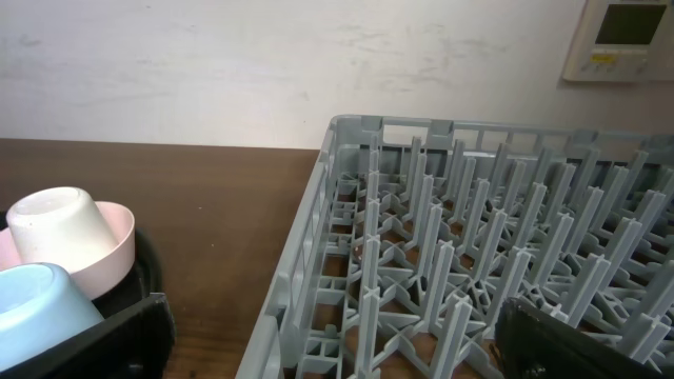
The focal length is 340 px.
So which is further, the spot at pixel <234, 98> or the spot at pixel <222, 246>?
spot at pixel <234, 98>
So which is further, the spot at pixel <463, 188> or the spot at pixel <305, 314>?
spot at pixel <463, 188>
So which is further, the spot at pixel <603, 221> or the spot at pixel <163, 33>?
spot at pixel <163, 33>
